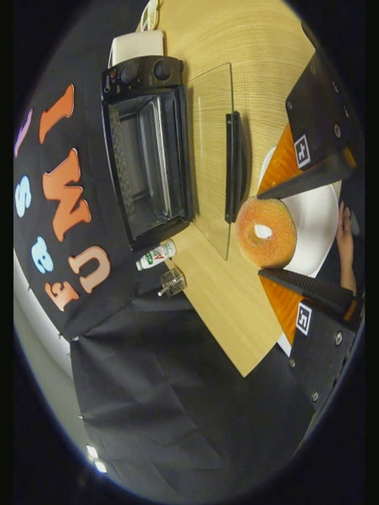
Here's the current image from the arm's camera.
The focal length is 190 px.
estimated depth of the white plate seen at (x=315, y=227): 16.1 cm
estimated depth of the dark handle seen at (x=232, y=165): 20.1 cm
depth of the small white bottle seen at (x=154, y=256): 73.7 cm
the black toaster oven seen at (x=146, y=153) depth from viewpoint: 42.1 cm
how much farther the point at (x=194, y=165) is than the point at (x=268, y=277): 23.7 cm
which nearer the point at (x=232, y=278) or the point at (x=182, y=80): the point at (x=182, y=80)
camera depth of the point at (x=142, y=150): 45.3 cm
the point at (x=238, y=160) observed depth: 19.6 cm
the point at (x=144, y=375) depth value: 91.3 cm
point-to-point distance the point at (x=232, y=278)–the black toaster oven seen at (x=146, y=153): 39.4 cm
